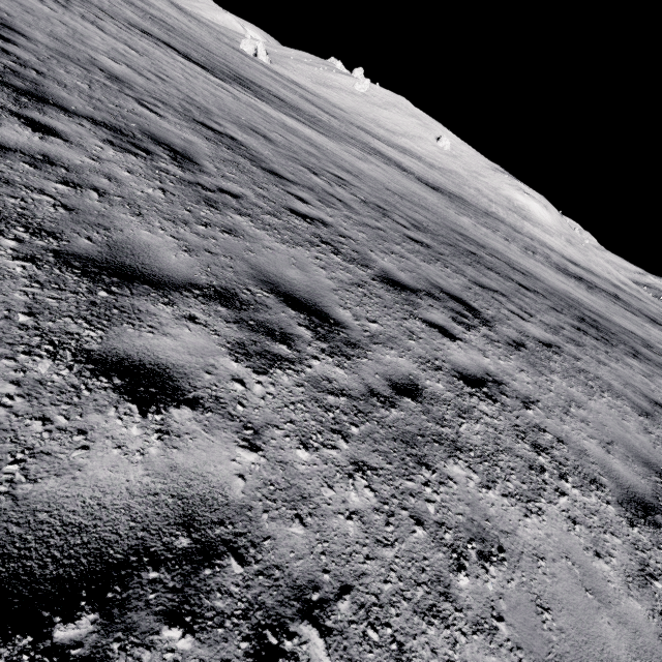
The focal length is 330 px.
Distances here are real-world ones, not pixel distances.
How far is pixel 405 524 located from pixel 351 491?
414 millimetres

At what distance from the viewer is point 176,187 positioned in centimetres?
450

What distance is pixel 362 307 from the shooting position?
4324 mm

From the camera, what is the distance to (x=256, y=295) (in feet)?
11.1

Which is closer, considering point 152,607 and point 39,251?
point 152,607

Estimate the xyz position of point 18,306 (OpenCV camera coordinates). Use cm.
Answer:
(-190, -15, 201)

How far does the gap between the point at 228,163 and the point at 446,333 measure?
205 inches

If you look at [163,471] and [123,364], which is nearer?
[163,471]

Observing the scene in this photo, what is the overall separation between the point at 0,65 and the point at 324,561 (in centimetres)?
767

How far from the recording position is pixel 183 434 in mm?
1886

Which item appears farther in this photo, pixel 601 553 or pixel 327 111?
pixel 327 111

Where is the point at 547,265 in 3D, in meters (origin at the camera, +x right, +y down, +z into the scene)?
(15.01, -4.55, 22.92)

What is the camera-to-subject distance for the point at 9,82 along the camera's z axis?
455cm

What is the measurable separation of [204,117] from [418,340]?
8.44 meters

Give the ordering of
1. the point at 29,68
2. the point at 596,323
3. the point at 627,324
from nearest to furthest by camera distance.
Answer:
the point at 29,68
the point at 596,323
the point at 627,324

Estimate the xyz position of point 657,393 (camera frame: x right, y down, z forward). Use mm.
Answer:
(8311, 1594, 8430)

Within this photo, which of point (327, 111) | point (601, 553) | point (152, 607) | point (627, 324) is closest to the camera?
point (152, 607)

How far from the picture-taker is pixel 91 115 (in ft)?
16.6

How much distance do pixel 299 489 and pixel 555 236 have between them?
8301 cm

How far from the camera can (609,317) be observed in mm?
16422

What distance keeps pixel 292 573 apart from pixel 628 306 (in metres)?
37.6

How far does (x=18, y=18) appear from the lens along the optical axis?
7516 millimetres

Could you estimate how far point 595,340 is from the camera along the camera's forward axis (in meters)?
9.99
